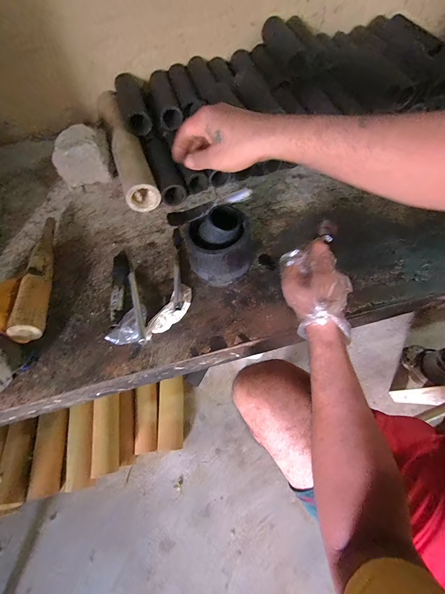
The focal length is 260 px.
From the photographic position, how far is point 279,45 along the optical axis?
0.640 meters

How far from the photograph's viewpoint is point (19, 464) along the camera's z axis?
2.472 feet

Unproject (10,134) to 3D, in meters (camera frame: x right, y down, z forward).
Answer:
(-0.589, -0.453, 0.735)

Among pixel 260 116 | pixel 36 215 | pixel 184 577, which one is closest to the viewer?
pixel 260 116

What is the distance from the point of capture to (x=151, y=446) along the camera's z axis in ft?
2.567

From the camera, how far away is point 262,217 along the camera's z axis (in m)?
0.561

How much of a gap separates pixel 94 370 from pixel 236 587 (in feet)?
2.381

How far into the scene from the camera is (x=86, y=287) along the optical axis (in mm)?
509

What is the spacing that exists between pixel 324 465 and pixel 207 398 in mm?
635

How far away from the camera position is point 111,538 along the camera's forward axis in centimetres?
75.3

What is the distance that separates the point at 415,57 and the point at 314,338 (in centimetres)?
90.3

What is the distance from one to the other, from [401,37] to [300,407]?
979 millimetres

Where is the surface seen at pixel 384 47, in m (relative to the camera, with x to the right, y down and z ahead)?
(0.427, -0.658, 0.697)

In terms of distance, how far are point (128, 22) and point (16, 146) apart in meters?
0.434

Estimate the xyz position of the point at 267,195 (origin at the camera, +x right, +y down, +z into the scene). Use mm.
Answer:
(101, -228, 593)

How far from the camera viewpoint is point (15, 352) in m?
0.421

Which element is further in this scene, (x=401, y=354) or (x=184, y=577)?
(x=401, y=354)

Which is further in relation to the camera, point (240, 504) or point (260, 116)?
point (240, 504)

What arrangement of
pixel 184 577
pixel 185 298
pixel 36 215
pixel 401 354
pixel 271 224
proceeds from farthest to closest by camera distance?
1. pixel 401 354
2. pixel 184 577
3. pixel 36 215
4. pixel 271 224
5. pixel 185 298

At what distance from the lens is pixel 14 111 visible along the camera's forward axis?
709 millimetres

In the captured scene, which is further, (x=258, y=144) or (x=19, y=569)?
(x=19, y=569)

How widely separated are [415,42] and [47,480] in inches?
60.54

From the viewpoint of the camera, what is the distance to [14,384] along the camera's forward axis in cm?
42.8
